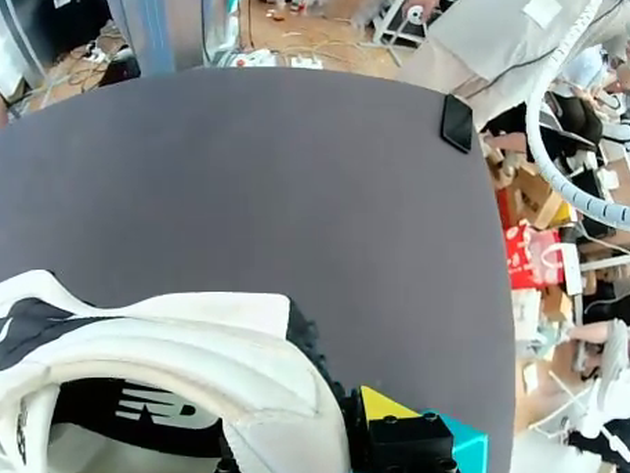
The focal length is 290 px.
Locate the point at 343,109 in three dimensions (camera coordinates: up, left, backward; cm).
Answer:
(23.5, -4.8, -50.4)

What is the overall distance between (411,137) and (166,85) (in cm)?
47.6

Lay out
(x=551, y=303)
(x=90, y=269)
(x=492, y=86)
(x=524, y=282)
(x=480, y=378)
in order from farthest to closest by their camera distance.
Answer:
1. (x=551, y=303)
2. (x=524, y=282)
3. (x=492, y=86)
4. (x=480, y=378)
5. (x=90, y=269)

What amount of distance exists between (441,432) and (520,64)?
2.901 ft

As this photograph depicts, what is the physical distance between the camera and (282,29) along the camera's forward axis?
5.074 ft

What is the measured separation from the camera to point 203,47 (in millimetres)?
741

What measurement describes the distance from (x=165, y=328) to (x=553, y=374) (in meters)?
2.236

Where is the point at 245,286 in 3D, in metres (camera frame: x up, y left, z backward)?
(-0.068, 0.097, -0.391)

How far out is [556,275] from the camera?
1.129 meters

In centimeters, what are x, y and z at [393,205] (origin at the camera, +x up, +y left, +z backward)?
(5.3, -12.8, -47.2)

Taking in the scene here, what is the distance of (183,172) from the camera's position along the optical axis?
0.413 m

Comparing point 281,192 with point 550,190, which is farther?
point 550,190

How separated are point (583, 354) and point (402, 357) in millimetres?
2262

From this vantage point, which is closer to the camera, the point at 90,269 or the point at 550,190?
the point at 90,269

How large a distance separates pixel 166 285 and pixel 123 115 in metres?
0.327

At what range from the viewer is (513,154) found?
144.8 cm

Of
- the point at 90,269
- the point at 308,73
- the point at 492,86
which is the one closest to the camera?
the point at 90,269

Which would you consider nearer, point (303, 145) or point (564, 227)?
point (303, 145)

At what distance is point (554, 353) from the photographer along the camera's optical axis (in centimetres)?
140.0

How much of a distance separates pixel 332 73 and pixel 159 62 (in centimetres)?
56.1

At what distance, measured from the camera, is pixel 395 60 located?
5.471ft

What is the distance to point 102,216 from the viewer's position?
1.209 feet

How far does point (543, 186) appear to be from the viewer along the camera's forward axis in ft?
3.915
